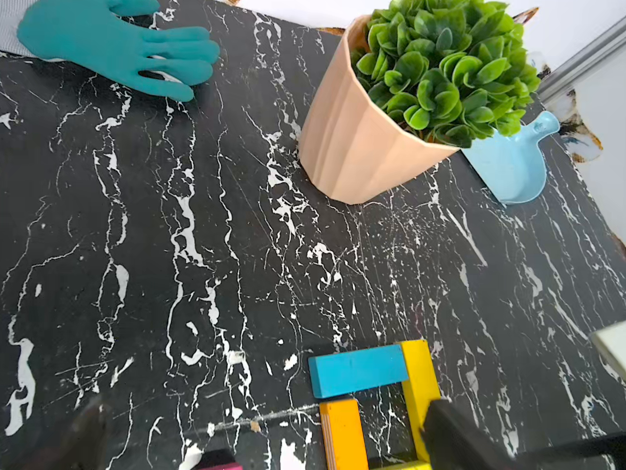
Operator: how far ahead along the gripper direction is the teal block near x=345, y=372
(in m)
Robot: 0.131 metres in the pointing direction.
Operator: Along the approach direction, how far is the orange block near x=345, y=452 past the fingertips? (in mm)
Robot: 89 millimetres ahead.
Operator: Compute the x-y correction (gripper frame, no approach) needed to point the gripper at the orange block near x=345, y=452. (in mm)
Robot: You'd move 58 millimetres to the right and 162 millimetres down.
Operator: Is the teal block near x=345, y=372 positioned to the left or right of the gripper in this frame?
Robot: Looks like right.
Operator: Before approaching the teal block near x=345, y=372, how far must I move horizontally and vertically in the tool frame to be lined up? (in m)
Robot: To center the teal block near x=345, y=372 on the tool axis, the gripper moves 0.064 metres to the right and 0.131 metres down.
